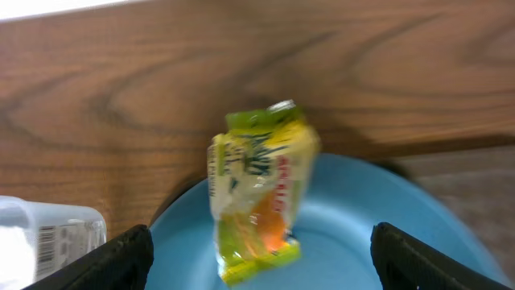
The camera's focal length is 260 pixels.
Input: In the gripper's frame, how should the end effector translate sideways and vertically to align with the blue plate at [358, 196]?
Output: The gripper should go 6.1cm right and 2.6cm down.
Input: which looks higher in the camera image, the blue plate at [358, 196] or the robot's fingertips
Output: The blue plate at [358, 196] is higher in the camera image.
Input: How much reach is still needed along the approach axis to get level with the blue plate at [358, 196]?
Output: Something like 6.0cm.
